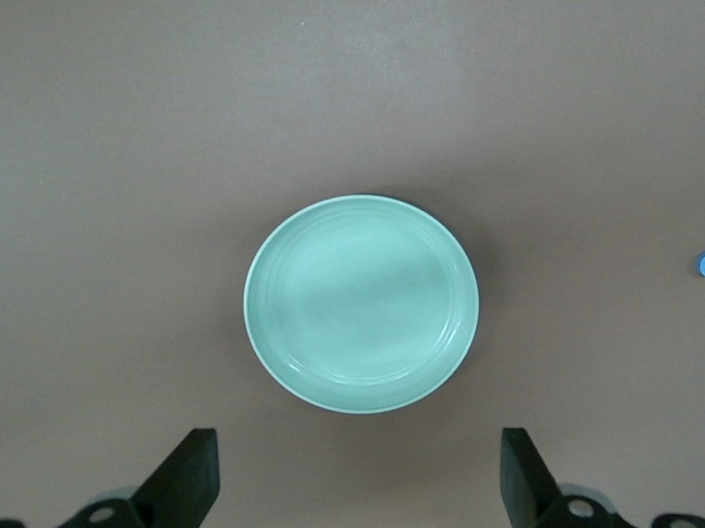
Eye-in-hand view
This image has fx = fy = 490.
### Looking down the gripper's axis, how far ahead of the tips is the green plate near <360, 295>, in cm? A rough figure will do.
27 cm

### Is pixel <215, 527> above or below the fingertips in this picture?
below

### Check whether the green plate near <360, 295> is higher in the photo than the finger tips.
yes

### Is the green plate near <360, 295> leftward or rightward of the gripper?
left

